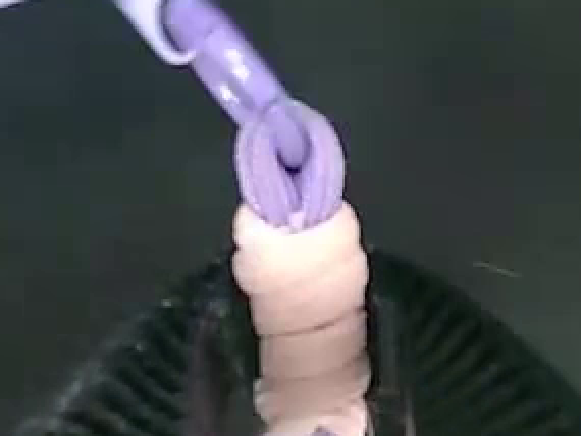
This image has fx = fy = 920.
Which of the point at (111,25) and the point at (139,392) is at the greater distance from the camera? point at (111,25)
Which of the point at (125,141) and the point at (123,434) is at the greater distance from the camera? point at (125,141)
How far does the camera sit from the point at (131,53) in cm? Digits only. 16.6
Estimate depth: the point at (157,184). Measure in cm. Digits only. 17.9
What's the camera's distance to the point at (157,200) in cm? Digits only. 18.0
